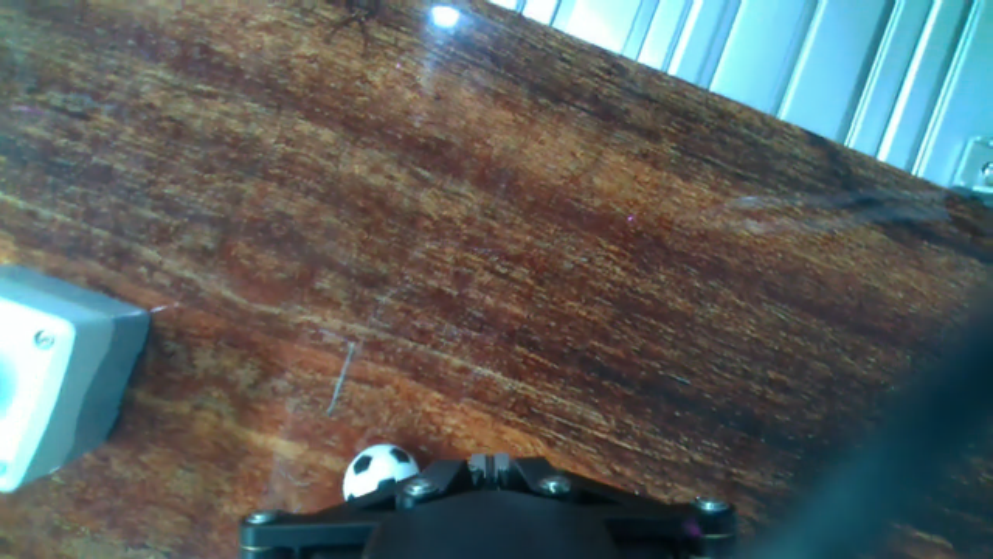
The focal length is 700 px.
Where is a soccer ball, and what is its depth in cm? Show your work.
Pixel: (384, 463)
Endpoints: (344, 480), (409, 454)
Size in pixels = sqrt((409 - 344)^2 + (480 - 454)^2) = 70 px
Real size ≈ 3.1 cm
Distance from the camera = focal length * real size / size in pixels = 700 * 3.1 / 70 = 31.0 cm
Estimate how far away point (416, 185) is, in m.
0.343
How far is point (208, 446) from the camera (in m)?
0.339
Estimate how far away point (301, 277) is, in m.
0.340
